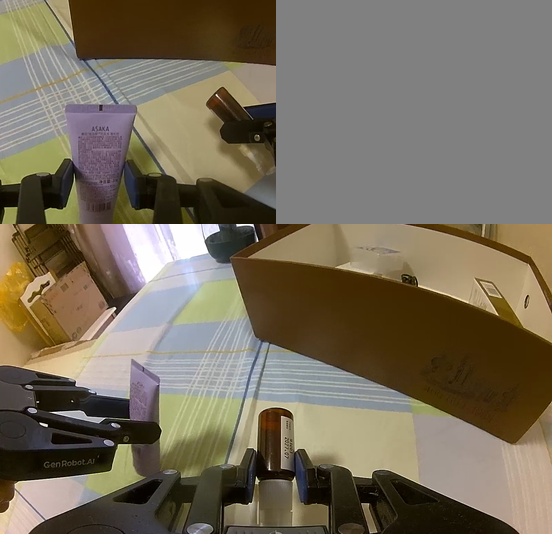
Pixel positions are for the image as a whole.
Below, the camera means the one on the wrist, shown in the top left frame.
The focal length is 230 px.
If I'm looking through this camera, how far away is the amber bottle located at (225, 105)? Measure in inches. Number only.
7.6
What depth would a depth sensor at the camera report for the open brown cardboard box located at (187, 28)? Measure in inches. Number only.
10.7
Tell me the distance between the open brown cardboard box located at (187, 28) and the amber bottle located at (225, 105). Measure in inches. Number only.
4.9
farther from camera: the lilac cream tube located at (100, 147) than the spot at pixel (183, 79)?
No.
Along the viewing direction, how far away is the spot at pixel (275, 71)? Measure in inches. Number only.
13.2
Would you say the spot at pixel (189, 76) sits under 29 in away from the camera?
Yes.
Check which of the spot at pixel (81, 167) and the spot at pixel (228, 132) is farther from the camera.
spot at pixel (228, 132)
